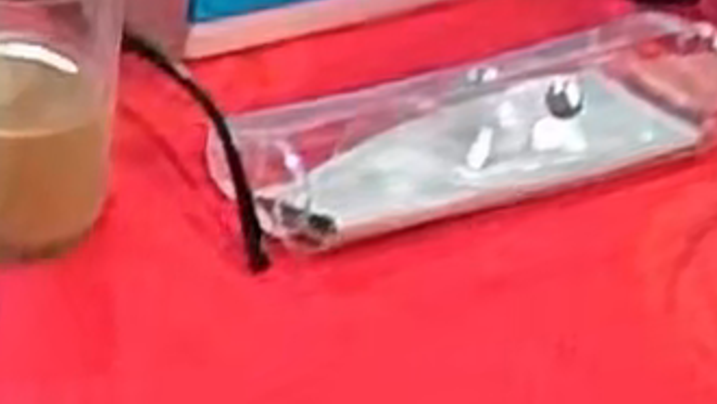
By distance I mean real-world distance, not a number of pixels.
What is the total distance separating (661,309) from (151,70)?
15.0cm

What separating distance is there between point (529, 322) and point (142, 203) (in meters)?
0.105

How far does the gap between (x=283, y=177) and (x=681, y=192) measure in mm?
108

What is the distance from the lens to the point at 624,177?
47.4 centimetres

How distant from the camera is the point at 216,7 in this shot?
19.19 inches

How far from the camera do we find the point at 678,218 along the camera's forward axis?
460 millimetres

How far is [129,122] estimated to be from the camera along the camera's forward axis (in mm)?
461

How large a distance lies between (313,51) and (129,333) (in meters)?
0.146

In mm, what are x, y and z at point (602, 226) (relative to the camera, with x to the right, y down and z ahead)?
(64, 6, 457)

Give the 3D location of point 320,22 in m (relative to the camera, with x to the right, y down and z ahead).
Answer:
(-0.011, -0.054, 0.517)

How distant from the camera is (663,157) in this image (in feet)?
1.575

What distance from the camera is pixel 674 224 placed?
458 mm

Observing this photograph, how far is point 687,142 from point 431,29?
0.316 ft

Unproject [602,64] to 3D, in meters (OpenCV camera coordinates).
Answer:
(0.070, -0.040, 0.500)

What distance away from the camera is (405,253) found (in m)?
0.438

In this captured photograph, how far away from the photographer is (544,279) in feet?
1.433

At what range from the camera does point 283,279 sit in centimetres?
42.8
